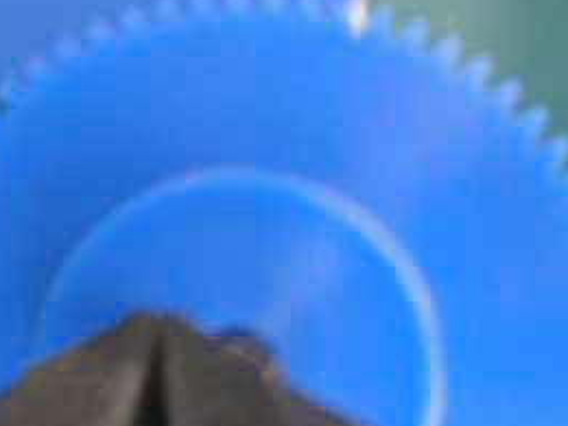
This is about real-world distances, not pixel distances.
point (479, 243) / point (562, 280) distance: 10 mm.
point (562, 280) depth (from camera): 150 mm.
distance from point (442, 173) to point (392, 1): 108 mm.
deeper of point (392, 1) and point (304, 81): Point (392, 1).
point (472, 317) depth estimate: 155 mm.
